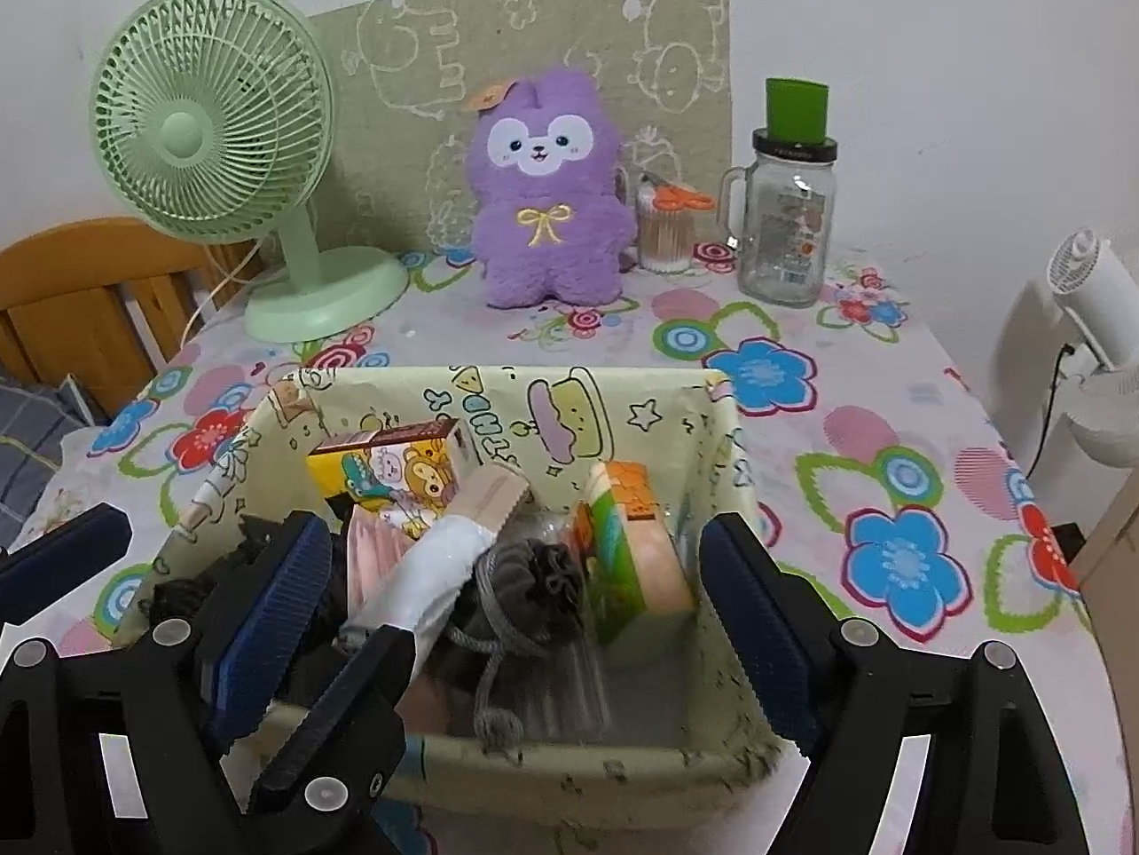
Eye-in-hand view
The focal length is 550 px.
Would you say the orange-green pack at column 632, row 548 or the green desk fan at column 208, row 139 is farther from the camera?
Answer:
the green desk fan
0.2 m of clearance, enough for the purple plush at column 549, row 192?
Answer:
yep
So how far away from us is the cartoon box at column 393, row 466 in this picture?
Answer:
22.0 cm
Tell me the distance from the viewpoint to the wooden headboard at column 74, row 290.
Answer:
66.7 cm
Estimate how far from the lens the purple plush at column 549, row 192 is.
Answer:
42.6 cm
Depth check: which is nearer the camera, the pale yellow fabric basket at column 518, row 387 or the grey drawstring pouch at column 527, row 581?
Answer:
the grey drawstring pouch
